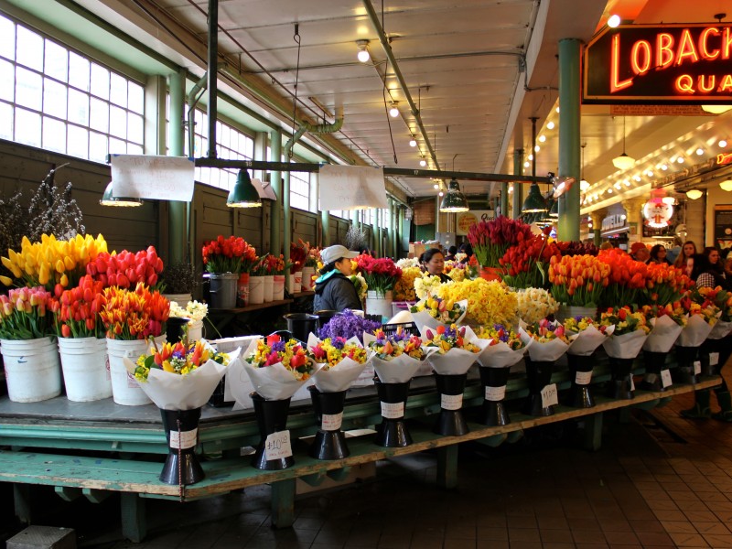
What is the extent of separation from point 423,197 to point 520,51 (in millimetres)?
14625

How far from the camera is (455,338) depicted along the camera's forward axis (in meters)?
2.60

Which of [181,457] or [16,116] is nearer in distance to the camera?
[181,457]

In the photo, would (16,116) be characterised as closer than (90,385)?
No

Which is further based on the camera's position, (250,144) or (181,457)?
(250,144)

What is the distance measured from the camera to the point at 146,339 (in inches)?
89.0

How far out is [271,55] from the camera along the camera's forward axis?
6.59 m

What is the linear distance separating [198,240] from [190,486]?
4.79 metres

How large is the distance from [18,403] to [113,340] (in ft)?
1.81

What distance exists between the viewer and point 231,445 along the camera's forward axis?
7.43ft

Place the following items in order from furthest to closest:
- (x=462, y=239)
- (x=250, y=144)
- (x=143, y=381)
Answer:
(x=462, y=239) → (x=250, y=144) → (x=143, y=381)

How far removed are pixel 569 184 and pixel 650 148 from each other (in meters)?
11.1

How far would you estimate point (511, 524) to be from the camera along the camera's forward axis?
2.73 meters

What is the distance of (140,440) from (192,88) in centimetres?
516

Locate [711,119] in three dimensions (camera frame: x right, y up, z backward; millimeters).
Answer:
(6275, 2820, -10203)

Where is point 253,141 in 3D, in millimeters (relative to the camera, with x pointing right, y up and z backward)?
(-1789, 2123, -8752)

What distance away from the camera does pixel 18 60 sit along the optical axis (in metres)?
4.28

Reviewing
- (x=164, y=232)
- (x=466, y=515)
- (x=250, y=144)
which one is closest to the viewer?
(x=466, y=515)

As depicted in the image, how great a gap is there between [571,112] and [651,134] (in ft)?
27.9

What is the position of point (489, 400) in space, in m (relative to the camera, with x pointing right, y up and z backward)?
(0.63, -0.64, -2.81)

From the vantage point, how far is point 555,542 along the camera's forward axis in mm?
2567

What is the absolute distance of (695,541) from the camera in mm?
2636

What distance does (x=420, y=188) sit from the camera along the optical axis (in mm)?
18853
